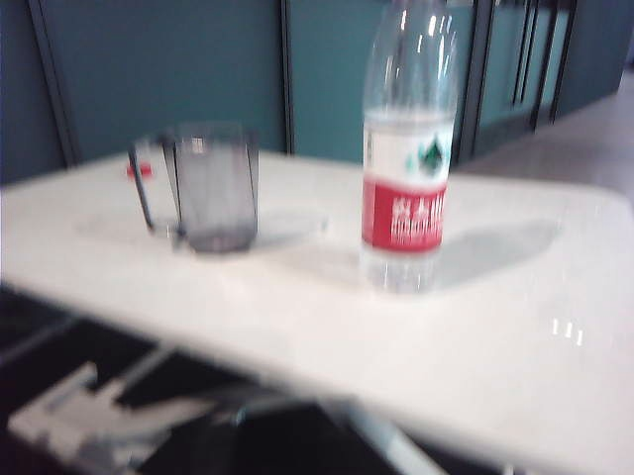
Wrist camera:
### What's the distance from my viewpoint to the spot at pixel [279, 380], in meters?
It's 0.277 m away.

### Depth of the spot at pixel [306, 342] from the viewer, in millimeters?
Looks like 300 mm.

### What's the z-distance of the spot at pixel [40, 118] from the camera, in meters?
It's roughly 1.326 m from the lens.

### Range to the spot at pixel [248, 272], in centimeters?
I'd say 39.2 cm.

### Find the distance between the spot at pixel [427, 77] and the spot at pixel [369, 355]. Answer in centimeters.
18.2 cm

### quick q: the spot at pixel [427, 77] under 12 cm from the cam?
No.

